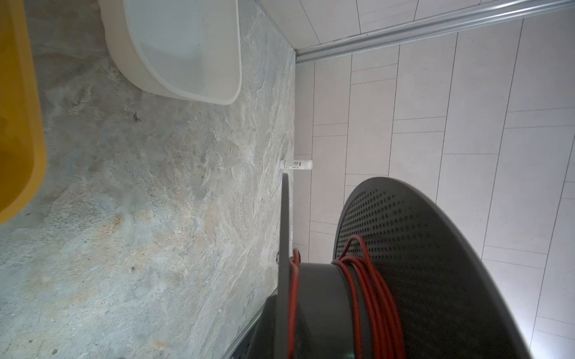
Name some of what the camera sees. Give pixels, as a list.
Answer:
- wire (370, 289)

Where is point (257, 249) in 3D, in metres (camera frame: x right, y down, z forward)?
(-0.052, 0.143, 0.521)

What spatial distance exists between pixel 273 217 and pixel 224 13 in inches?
17.30

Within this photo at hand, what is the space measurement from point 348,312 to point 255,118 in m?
0.43

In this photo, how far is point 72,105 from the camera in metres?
0.19

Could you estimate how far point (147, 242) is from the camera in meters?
0.27

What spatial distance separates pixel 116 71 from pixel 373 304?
1.028 feet

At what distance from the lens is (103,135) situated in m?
0.21

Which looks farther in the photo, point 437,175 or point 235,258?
point 437,175

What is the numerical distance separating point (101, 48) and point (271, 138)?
374 millimetres

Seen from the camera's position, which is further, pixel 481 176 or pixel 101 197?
pixel 481 176

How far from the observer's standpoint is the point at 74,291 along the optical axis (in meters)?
0.20

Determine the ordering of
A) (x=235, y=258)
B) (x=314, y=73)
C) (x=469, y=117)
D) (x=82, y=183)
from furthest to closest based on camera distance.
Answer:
(x=314, y=73) → (x=469, y=117) → (x=235, y=258) → (x=82, y=183)

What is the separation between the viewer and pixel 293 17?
1.758 ft

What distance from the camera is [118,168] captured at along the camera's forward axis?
0.755ft

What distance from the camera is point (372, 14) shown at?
1.721 ft

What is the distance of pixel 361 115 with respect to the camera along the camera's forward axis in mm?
661

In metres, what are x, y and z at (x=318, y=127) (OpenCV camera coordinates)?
(0.148, -0.215, 0.724)
